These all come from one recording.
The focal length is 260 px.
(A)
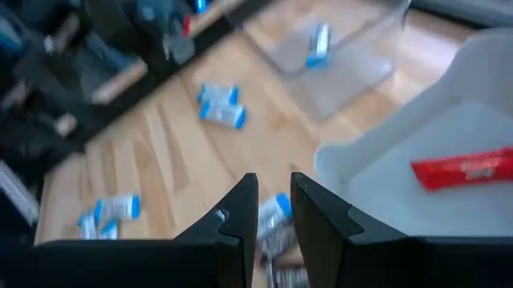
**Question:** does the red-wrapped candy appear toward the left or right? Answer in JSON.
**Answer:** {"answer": "right"}

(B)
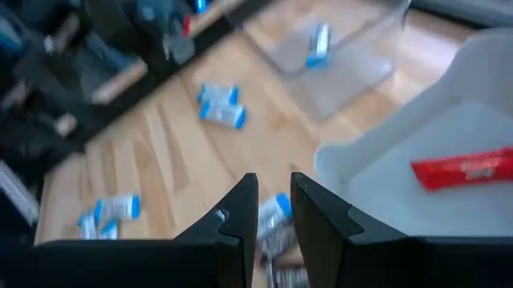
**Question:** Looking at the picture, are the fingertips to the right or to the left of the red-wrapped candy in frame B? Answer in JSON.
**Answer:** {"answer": "left"}

